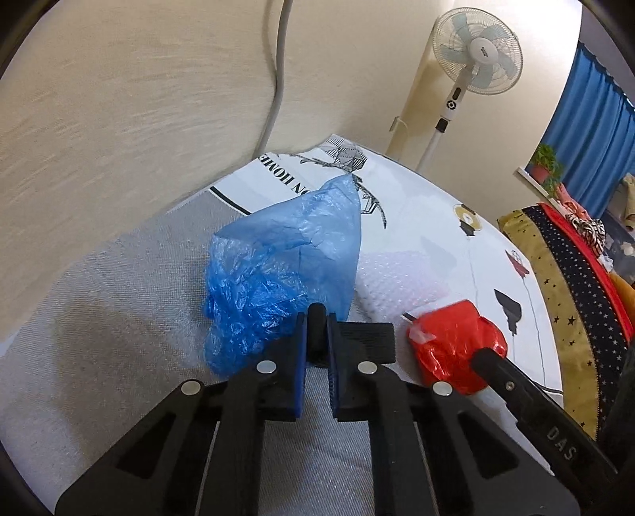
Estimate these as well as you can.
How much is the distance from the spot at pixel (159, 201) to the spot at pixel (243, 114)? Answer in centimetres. I'd say 10.7 cm.
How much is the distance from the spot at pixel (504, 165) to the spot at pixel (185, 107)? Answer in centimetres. I'd say 151.2 cm.
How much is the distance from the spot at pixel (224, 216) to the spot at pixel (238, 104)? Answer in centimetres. I'd say 10.0 cm.
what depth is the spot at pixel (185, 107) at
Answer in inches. The depth is 5.0 in.
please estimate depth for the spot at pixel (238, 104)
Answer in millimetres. 173 mm or so.
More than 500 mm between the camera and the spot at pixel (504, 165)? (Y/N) Y
